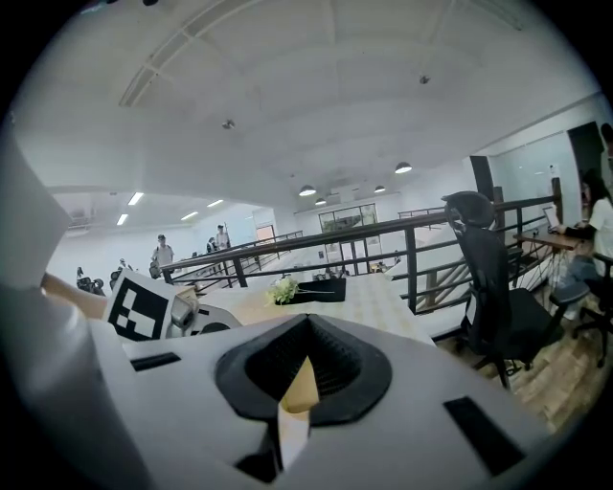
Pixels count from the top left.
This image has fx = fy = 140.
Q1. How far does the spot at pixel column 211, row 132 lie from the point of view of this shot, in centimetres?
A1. It's 228.0 centimetres away.

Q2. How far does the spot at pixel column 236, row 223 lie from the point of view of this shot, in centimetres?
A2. It's 512.8 centimetres away.

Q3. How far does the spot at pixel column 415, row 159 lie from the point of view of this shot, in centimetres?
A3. It's 403.6 centimetres away.

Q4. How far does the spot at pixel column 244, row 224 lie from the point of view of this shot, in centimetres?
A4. It's 518.6 centimetres away.

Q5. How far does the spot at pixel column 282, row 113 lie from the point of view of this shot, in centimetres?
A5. It's 245.2 centimetres away.

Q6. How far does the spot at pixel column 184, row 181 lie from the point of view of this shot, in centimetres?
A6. It's 198.5 centimetres away.

